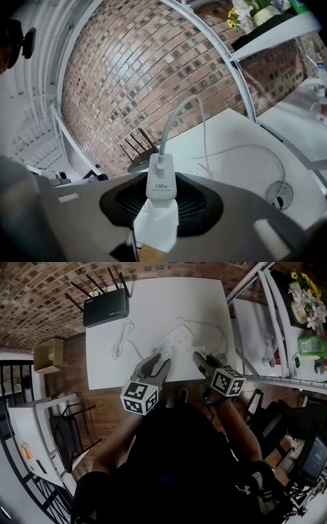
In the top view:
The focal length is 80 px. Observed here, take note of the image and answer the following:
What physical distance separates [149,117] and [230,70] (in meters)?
0.592

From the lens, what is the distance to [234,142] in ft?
0.782

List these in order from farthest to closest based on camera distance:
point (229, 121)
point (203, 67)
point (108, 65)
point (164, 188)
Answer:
point (108, 65)
point (203, 67)
point (229, 121)
point (164, 188)

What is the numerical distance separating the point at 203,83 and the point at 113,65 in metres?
0.662

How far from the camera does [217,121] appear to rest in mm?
423

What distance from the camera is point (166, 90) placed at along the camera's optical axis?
498mm

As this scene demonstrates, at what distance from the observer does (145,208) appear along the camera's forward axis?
241 mm

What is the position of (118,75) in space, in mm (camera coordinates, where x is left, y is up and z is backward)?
(336, 417, -518)

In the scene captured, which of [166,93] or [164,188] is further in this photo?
[166,93]

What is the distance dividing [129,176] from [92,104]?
3.272 ft

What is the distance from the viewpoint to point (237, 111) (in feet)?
1.406

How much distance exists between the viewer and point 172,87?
0.479 metres

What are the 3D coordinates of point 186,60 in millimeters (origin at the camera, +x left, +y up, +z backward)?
(-133, 404, -389)

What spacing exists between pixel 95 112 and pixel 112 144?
1.367 feet

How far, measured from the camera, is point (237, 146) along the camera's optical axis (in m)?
0.219

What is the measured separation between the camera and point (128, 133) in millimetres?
744

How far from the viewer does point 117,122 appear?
2.345 feet

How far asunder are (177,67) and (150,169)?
1.776 ft

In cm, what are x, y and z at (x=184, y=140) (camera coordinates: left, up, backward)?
(-12.8, -5.7, -49.9)

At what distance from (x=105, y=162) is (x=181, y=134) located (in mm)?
1381

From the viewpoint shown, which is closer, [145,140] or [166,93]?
[166,93]

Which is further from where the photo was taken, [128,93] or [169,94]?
[128,93]

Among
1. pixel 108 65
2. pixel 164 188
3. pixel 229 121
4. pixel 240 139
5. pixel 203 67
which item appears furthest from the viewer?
pixel 108 65
